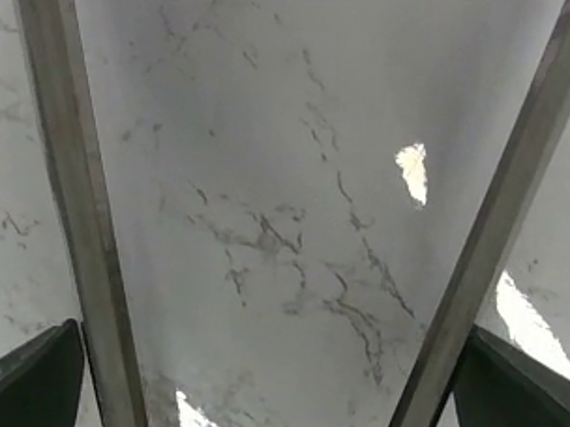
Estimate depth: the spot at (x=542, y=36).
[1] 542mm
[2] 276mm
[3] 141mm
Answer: 3
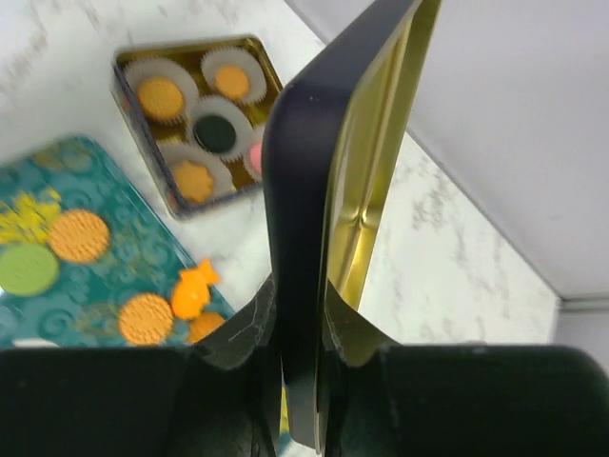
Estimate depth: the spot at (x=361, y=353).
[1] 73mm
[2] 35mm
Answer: 1
